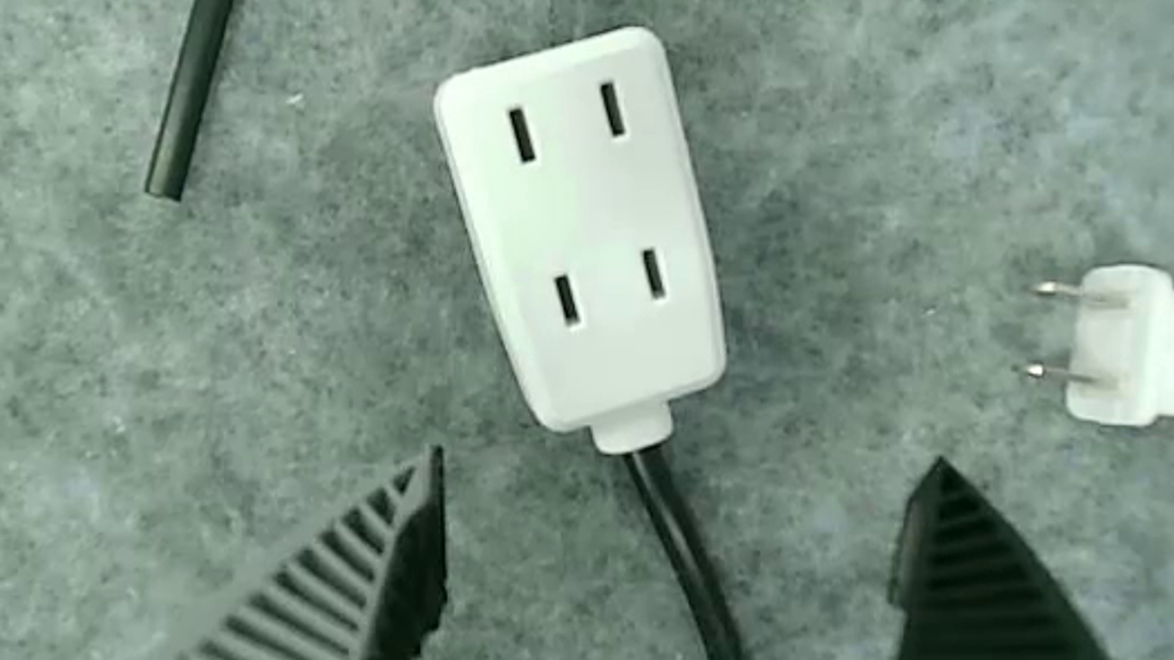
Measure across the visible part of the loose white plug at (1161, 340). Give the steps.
Real span ~ 2.3 cm
Edge pixels: (1150, 266), (1173, 416)
Span in the image = sqrt((1173 - 1150)**2 + (416 - 266)**2) = 152 px
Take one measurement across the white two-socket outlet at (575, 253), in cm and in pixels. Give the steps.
Real span ~ 3.0 cm
Edge pixels: (481, 279), (703, 218)
Span in the image = sqrt((703 - 481)**2 + (279 - 218)**2) = 230 px
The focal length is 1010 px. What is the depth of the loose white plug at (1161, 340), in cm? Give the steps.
Depth = focal length * real span / span in the image = 1010 * 2.3 / 152 = 15.3 cm
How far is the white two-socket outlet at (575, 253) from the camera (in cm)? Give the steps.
Depth = focal length * real span / span in the image = 1010 * 3.0 / 230 = 13.2 cm
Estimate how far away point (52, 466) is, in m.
0.143
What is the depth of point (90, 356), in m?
0.143
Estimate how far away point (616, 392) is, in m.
0.134
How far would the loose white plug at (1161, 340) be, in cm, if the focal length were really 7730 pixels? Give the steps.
Depth = focal length * real span / span in the image = 7730 * 2.3 / 152 = 117.0 cm
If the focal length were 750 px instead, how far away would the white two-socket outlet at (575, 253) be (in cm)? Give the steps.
Depth = focal length * real span / span in the image = 750 * 3.0 / 230 = 9.8 cm
